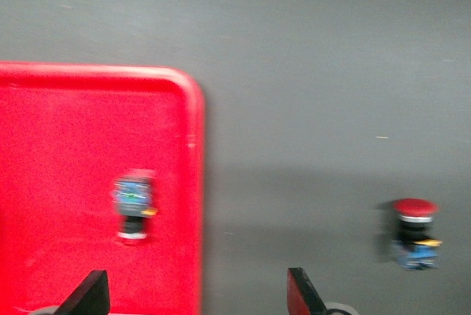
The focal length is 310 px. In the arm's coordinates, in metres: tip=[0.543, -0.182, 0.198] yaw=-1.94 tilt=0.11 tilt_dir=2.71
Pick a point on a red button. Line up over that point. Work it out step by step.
Red button: pixel (408, 206)
Going straight down, the gripper lands at: (211, 190)
Error right in the picture ≈ 0.225 m
Error up in the picture ≈ -0.020 m
Picture right, in the arm's axes = (cos(yaw), sin(yaw)) = (cos(-1.94), sin(-1.94)) = (-0.361, -0.933)
Picture up, in the arm's axes = (-sin(yaw), cos(yaw)) = (0.933, -0.361)
Move = error right × picture right + error up × picture up = 0.225 × (-0.361, -0.933) + (-0.020) × (0.933, -0.361) = (-0.100, -0.203) m
Target = tip + move = (0.543, -0.182) + (-0.100, -0.203) = (0.443, -0.385) m
Distance to move = √((-0.100)² + (-0.203)²) = 0.226 m
Already lined up (within 0.02 m)? 0.226 ≥ 0.02, so no
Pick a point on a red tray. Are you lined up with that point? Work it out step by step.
Red tray: pixel (52, 132)
Going straight down, the gripper lands at: (211, 190)
Error right in the picture ≈ -0.179 m
Error up in the picture ≈ 0.071 m
Picture right, in the arm's axes = (cos(yaw), sin(yaw)) = (cos(-1.94), sin(-1.94)) = (-0.361, -0.933)
Picture up, in the arm's axes = (-sin(yaw), cos(yaw)) = (0.933, -0.361)
Move = error right × picture right + error up × picture up = -0.179 × (-0.361, -0.933) + 0.071 × (0.933, -0.361) = (0.131, 0.141) m
Target = tip + move = (0.543, -0.182) + (0.131, 0.141) = (0.674, -0.041) m
Distance to move = √(0.131² + 0.141²) = 0.192 m
Lined up (within 0.02 m)? 0.192 ≥ 0.02, so no
